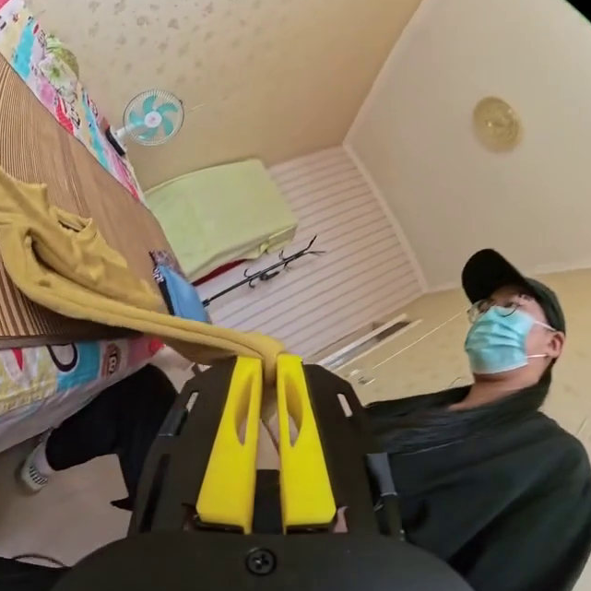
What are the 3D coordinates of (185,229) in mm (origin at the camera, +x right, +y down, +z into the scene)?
(-1137, -747, 2625)

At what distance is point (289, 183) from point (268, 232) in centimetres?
100.7

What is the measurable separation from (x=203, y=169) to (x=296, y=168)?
4.467ft

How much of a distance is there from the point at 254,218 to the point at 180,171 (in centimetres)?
99.3

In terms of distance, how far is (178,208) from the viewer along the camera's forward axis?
102.58 inches

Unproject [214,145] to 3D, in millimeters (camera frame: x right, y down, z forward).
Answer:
(-804, -1636, 2513)

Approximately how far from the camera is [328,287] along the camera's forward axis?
357.0 centimetres

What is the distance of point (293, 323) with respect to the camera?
3425 millimetres

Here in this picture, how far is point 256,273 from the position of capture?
324.6cm

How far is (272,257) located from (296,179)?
47.35 inches

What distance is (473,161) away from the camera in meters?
2.16

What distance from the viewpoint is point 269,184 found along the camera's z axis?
306.9cm

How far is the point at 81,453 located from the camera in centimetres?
57.9

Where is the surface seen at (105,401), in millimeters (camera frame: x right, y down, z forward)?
(-574, 289, 604)

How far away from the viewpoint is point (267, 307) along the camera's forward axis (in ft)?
10.96

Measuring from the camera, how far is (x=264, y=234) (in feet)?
9.80
